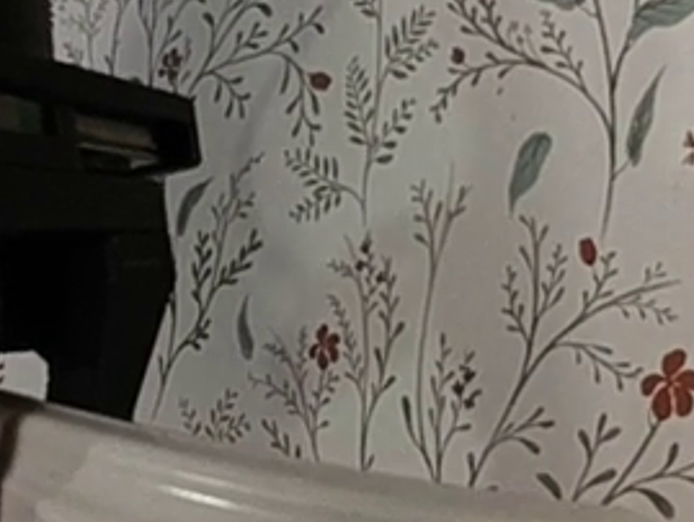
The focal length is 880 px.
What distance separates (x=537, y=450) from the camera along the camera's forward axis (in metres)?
0.253

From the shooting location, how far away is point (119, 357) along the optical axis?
14.3 cm

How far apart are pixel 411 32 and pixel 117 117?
0.621 ft

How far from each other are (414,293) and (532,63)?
0.085 metres

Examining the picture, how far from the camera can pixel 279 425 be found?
1.027 ft

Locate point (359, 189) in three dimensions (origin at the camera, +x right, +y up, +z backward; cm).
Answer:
(0.5, 2.5, -31.2)

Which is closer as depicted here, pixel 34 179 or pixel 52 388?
pixel 34 179

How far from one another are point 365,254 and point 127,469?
0.198m

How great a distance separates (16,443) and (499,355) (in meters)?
0.176

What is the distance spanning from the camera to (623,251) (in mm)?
249

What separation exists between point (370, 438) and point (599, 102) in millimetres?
132

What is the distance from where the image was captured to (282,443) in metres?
0.310

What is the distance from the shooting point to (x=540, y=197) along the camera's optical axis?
0.882 ft

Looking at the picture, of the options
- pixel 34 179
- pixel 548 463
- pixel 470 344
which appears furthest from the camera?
pixel 470 344

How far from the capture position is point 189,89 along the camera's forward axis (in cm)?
38.0

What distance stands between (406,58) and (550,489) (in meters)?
0.158

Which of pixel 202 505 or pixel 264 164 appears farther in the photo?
pixel 264 164

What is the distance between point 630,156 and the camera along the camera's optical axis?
9.95 inches

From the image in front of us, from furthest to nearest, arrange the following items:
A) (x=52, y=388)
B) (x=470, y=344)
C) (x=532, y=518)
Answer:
(x=470, y=344) → (x=52, y=388) → (x=532, y=518)

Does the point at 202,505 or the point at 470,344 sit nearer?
the point at 202,505

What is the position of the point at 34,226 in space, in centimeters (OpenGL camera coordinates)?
(-4.3, 0.4, -11.7)

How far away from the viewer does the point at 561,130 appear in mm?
268

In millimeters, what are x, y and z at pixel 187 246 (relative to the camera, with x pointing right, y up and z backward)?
(-66, 5, -361)
